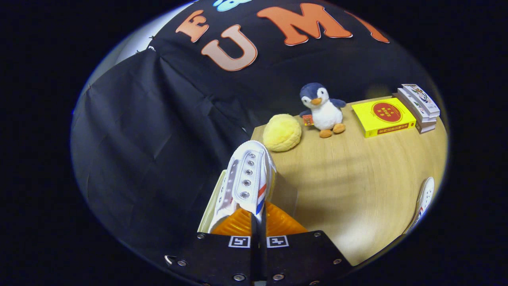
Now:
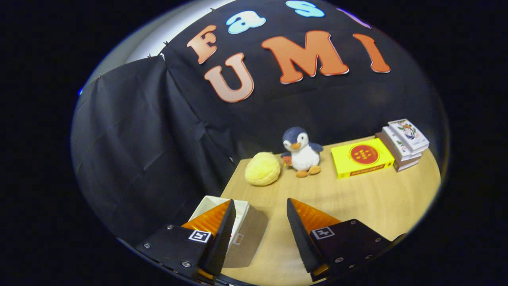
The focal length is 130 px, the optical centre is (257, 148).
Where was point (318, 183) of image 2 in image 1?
[345, 142]
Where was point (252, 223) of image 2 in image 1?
[280, 193]
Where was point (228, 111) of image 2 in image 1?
[232, 81]
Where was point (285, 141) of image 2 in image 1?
[303, 97]
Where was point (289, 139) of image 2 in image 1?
[308, 95]
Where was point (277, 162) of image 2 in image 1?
[297, 122]
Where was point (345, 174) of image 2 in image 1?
[372, 132]
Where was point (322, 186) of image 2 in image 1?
[350, 146]
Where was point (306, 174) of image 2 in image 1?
[331, 134]
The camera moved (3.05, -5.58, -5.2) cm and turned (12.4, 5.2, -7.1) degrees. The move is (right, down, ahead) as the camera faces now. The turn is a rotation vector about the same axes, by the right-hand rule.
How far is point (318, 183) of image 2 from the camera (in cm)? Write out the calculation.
Same point in image 1: (345, 142)
Lens distortion: too large to triangulate
Depth by eye ≈ 45.4 cm
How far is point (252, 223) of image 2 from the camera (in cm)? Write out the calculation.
Same point in image 1: (280, 193)
Lens distortion: too large to triangulate
Depth by eye ≈ 30.9 cm
